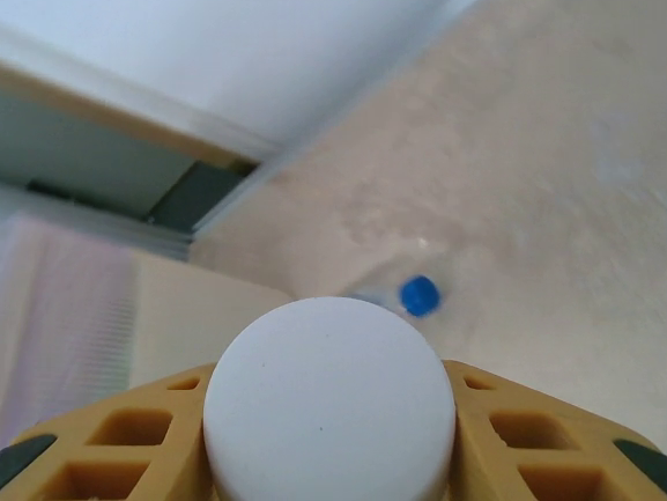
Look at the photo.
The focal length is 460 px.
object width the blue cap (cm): 3
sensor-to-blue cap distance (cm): 37
